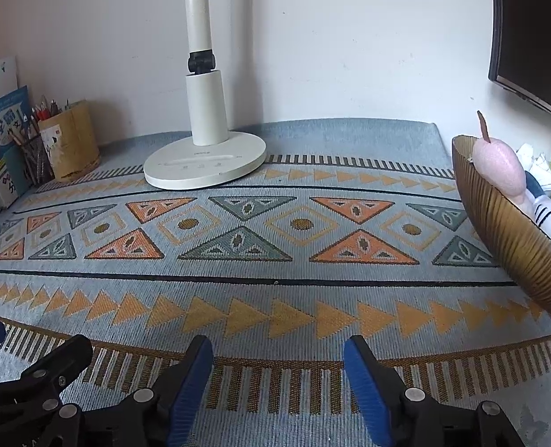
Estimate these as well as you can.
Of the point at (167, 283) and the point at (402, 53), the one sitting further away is the point at (402, 53).
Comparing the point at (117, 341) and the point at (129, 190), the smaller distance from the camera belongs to the point at (117, 341).
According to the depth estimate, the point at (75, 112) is 30.9 cm from the camera.
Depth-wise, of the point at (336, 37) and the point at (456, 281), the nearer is the point at (456, 281).
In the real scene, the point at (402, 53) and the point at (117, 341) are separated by 46.1 cm, point to point.
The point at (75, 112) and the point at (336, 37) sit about 38.8 cm from each other.
